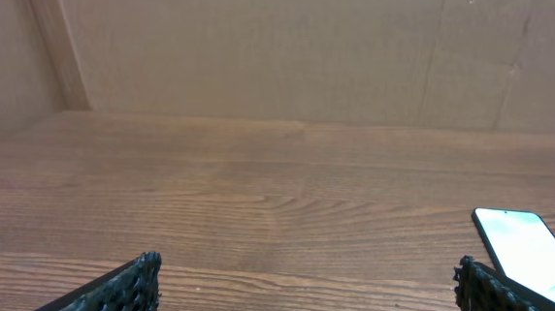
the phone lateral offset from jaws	220mm right
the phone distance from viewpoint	312mm
